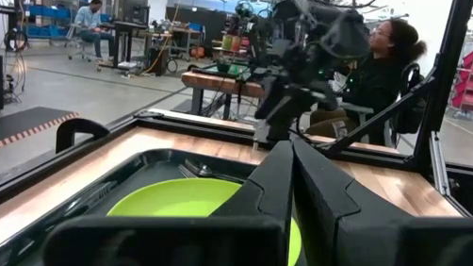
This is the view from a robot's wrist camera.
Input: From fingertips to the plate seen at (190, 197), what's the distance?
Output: approx 0.413m
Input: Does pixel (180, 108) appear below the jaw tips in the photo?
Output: no
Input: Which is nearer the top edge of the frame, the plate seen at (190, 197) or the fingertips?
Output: the fingertips
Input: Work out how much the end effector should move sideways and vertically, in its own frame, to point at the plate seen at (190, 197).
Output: left: 0.131m, down: 0.249m
